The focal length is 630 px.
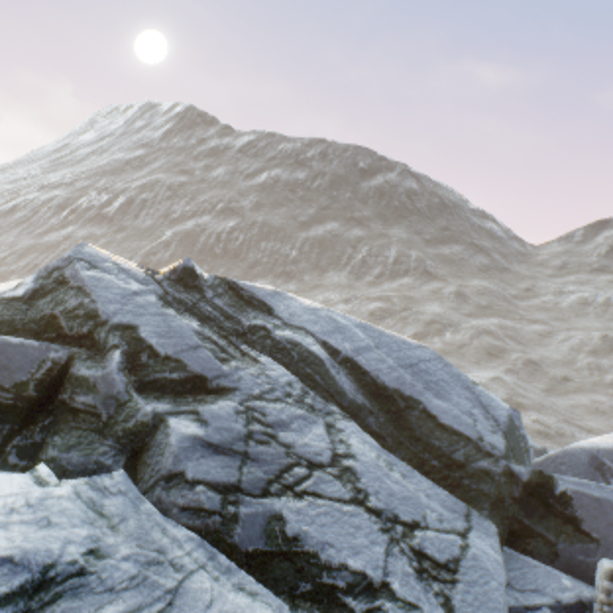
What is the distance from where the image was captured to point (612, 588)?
12.5 m

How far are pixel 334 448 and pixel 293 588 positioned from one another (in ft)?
9.47

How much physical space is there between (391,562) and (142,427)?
15.4 feet

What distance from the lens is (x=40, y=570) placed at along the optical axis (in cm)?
647

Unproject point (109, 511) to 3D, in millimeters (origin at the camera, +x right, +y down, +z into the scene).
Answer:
(-2543, 2540, 8171)

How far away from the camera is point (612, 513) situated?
15.1 metres

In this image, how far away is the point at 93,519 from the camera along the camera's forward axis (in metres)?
7.84

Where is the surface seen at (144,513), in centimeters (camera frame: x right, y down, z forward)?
(-213, 260, 836)

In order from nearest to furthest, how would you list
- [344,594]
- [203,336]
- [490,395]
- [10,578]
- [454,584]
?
[10,578]
[344,594]
[454,584]
[203,336]
[490,395]

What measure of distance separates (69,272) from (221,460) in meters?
6.32

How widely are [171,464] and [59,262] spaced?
661 cm

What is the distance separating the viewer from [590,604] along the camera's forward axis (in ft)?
44.2

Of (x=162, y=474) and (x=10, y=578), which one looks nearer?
(x=10, y=578)

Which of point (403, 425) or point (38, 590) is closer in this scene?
point (38, 590)

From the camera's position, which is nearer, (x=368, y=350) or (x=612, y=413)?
(x=368, y=350)

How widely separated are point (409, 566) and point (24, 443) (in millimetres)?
7505

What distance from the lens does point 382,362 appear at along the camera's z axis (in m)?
16.2

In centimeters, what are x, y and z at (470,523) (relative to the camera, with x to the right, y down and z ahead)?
(279, 372, 1225)

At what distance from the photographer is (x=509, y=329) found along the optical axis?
70.9 metres

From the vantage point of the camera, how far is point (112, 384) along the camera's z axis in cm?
1214

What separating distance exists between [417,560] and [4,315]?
34.6ft

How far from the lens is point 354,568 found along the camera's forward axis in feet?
33.1

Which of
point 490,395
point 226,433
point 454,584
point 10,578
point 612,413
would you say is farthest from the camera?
point 612,413
